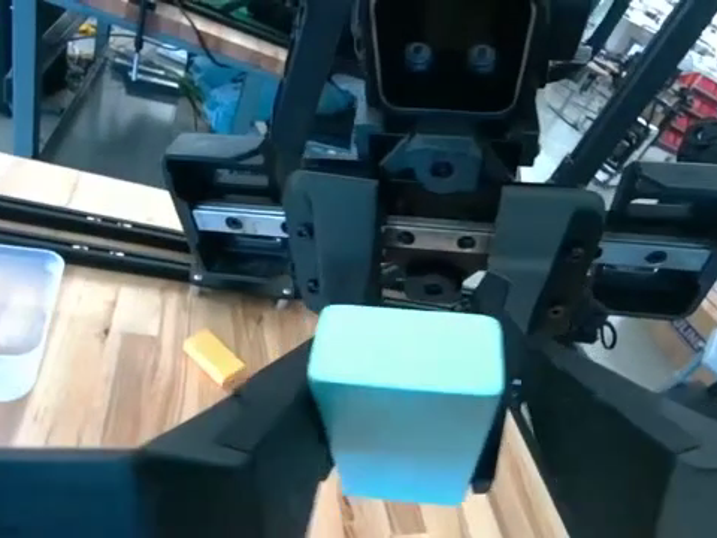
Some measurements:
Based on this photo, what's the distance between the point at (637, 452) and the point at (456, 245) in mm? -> Around 108 millimeters, point to point.
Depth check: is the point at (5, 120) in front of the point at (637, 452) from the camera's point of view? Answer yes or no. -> no
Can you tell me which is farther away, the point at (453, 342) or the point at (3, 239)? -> The point at (3, 239) is the farther one.
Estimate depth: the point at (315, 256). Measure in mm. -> Maybe 155 millimeters.
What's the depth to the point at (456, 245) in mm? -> Looks like 166 millimeters.
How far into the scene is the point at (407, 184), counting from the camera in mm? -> 159 millimeters, roughly.
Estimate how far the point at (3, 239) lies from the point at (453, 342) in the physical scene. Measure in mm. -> Somewhere around 596 millimeters.
